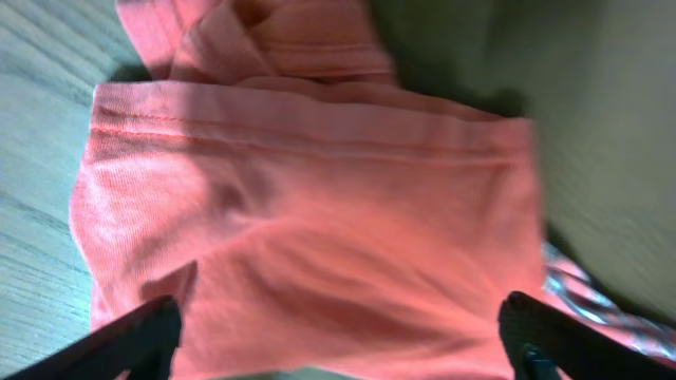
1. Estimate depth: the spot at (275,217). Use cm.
14.8
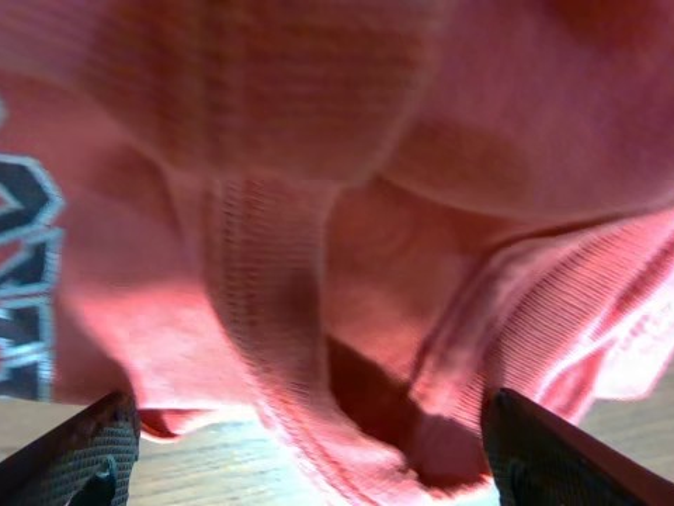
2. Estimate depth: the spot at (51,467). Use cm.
6.2
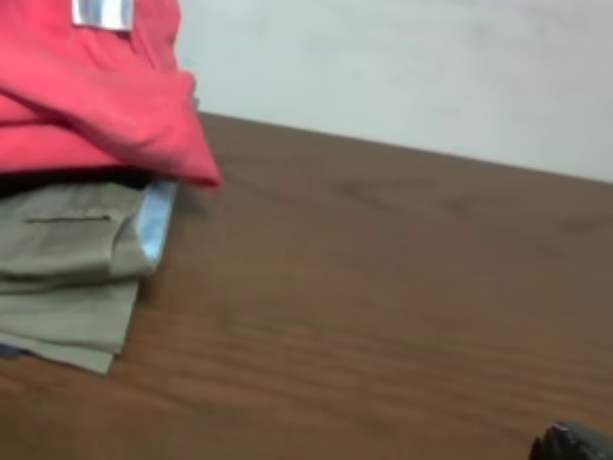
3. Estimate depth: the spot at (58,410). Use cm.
29.3
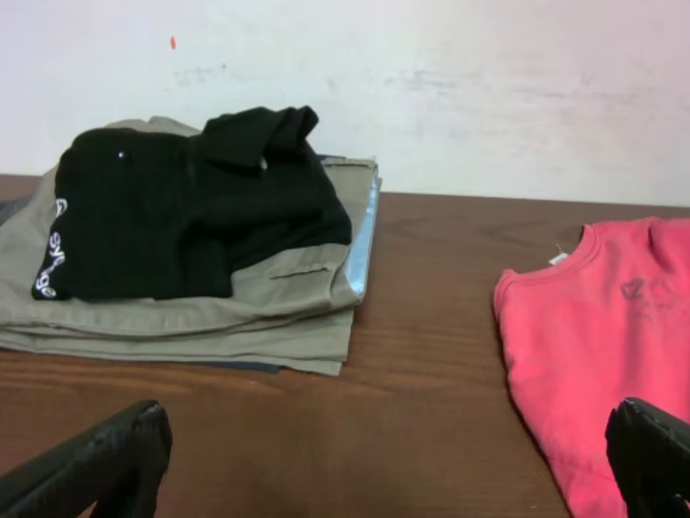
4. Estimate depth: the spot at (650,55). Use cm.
50.0
